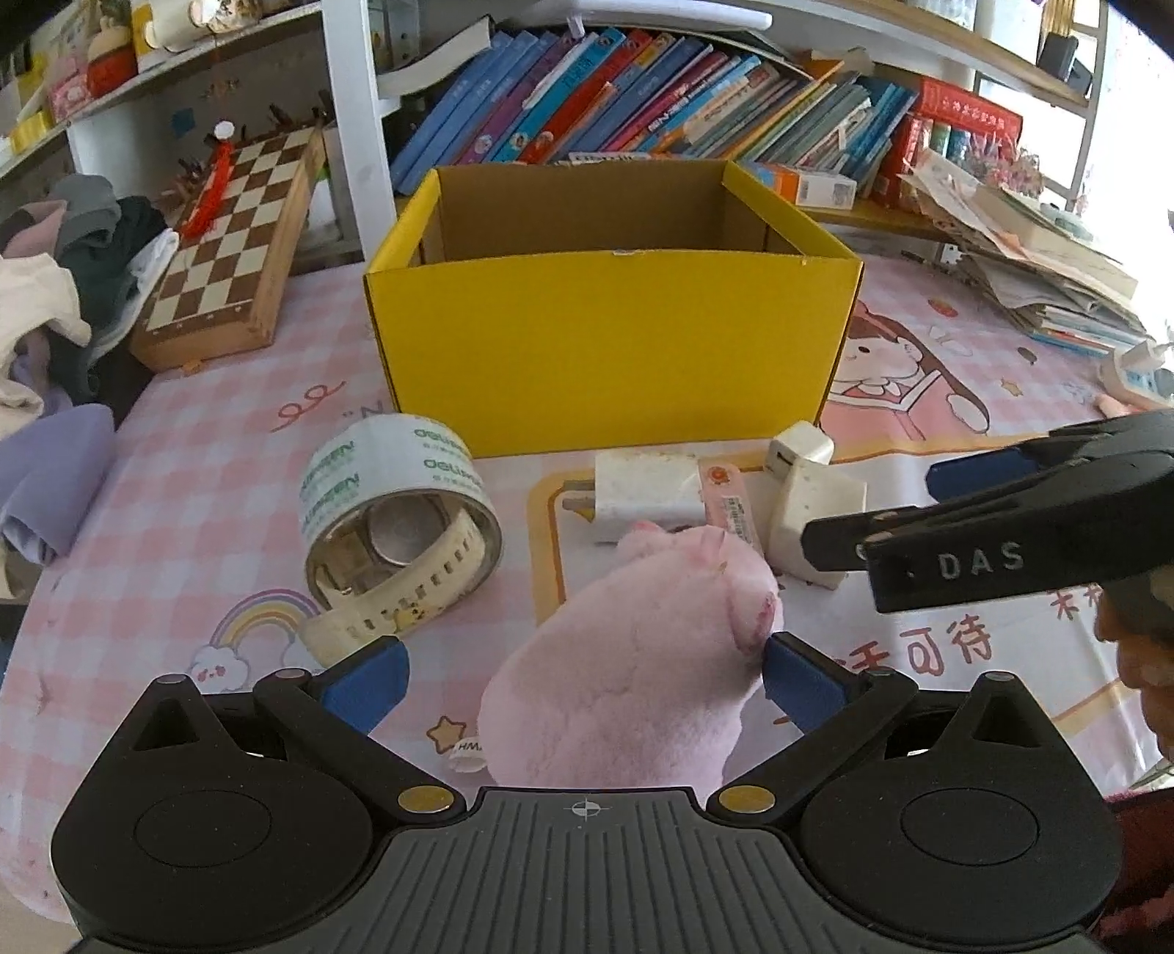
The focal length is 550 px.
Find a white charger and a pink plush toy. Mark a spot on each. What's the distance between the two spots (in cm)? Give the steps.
White charger: pixel (646, 492), depth ≈ 24.9 cm
Pink plush toy: pixel (630, 660), depth ≈ 13.4 cm
Difference across the image ≈ 4.8 cm
Depth difference = 24.9 - 13.4 = 11.5 cm
Total distance = √(difference across the image² + depth difference²) = √(4.8² + 11.5²) = 12.5 cm
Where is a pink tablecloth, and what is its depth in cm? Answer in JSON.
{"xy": [221, 470], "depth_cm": 30.0}
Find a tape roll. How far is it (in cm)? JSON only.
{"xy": [388, 478], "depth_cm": 18.0}
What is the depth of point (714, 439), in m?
0.309
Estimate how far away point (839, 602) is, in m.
0.238
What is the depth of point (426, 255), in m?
0.323
